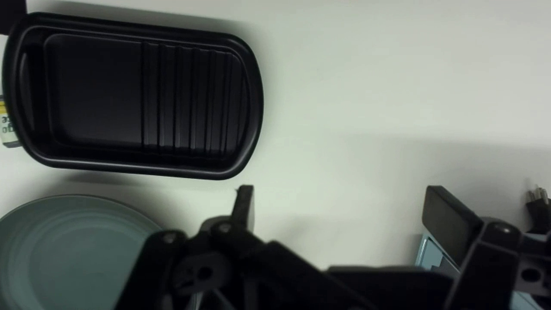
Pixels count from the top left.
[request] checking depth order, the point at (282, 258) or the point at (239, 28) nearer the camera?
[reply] The point at (282, 258).
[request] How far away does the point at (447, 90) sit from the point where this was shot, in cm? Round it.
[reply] Roughly 36 centimetres.
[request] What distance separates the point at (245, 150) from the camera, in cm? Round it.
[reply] Roughly 34 centimetres.
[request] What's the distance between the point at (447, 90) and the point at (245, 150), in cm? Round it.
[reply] Roughly 24 centimetres.
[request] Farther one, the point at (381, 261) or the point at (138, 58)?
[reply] The point at (381, 261).
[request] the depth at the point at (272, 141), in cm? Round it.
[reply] Roughly 37 centimetres.
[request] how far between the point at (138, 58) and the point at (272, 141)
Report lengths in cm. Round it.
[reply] Roughly 17 centimetres.
